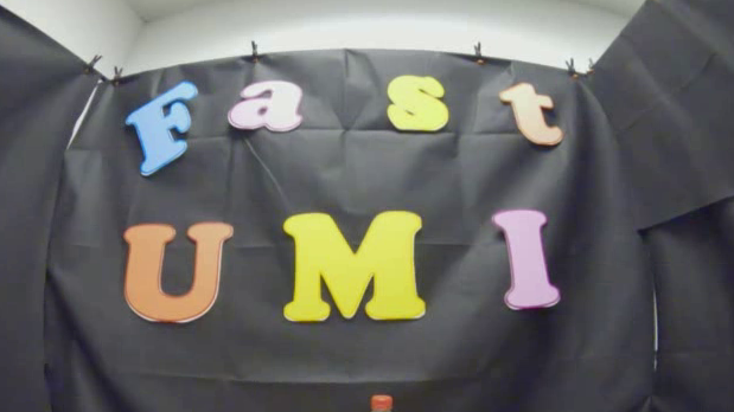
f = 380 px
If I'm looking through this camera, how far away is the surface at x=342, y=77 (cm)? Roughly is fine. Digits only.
122
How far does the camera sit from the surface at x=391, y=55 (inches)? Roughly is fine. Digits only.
51
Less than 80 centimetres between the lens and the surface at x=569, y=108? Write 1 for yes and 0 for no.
0
